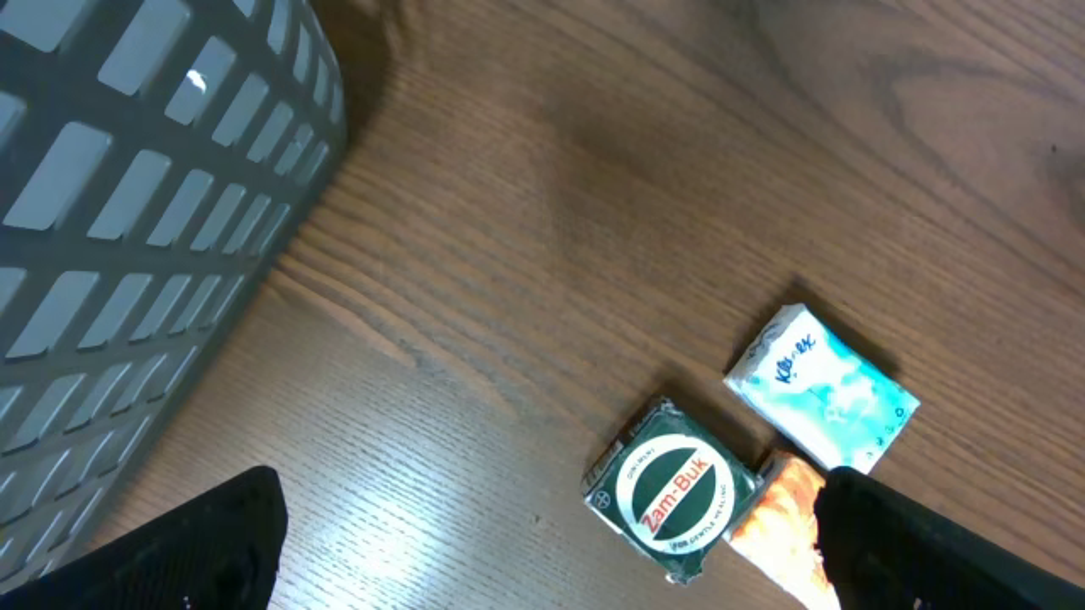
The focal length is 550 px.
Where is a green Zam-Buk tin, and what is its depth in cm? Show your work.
Pixel: (668, 485)
Opposite edges: (615, 439), (721, 535)
Apparent size = sqrt((721 - 615)^2 + (535 - 439)^2) = 143 px
Actual size ≈ 6.6 cm
Depth = focal length * actual size / apparent size = 550 * 6.6 / 143 = 25.4 cm
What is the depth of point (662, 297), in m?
0.289
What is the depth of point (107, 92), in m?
0.120
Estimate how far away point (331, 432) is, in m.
0.283
